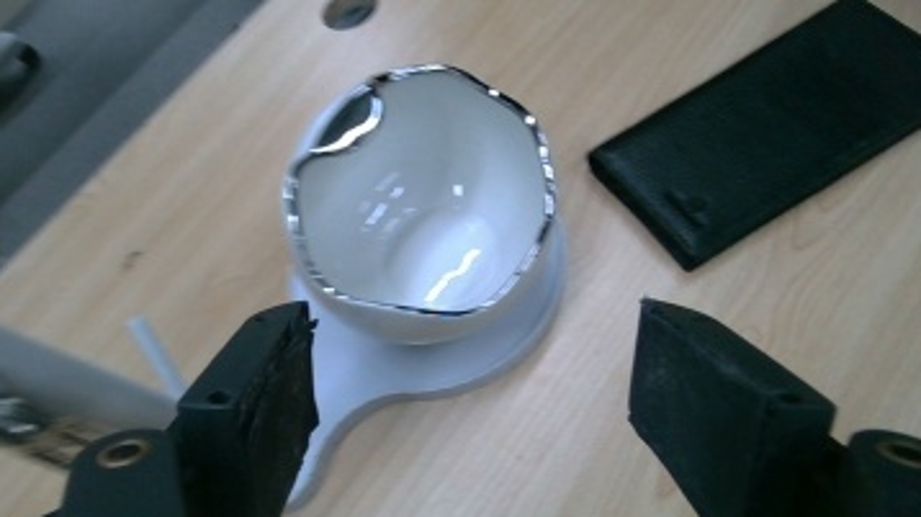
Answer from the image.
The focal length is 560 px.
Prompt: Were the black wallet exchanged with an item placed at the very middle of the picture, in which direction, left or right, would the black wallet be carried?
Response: left

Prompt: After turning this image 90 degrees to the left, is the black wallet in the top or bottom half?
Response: top

